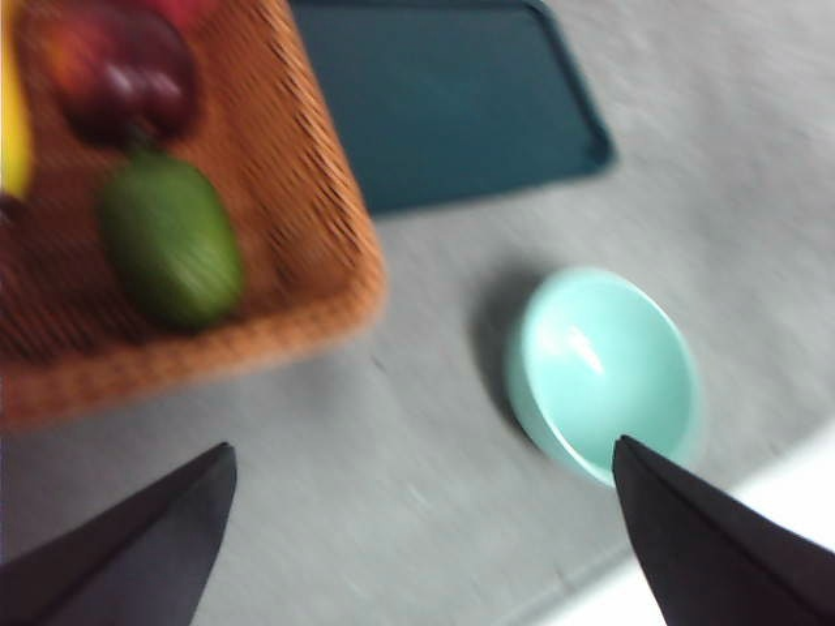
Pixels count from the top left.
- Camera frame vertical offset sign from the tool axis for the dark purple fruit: Up
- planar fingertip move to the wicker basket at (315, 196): Left 5.8 cm and up 2.2 cm
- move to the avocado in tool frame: Left 10.5 cm, up 1.4 cm and forward 13.6 cm
